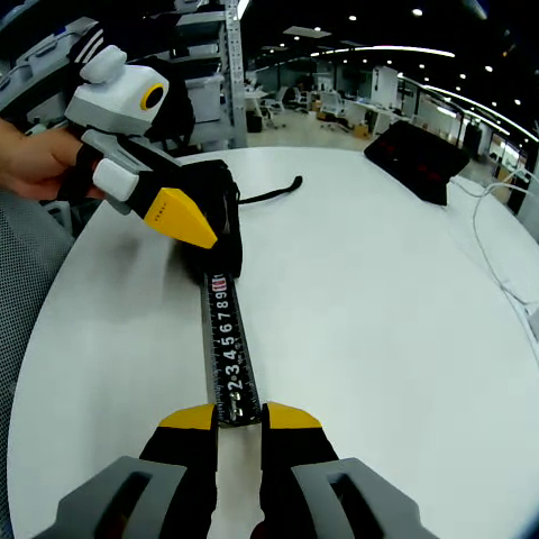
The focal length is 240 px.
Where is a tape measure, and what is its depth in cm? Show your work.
Position in the image: (227, 347)
Opposite edges: (207, 352), (246, 345)
Size in pixels = sqrt((246 - 207)**2 + (352 - 345)**2) = 40 px
Physical size ~ 2.3 cm
Distance = focal length * physical size / size in pixels = 240 * 2.3 / 40 = 13.8 cm
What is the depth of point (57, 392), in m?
0.134
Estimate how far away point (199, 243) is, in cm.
15.8
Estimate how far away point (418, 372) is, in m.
0.132
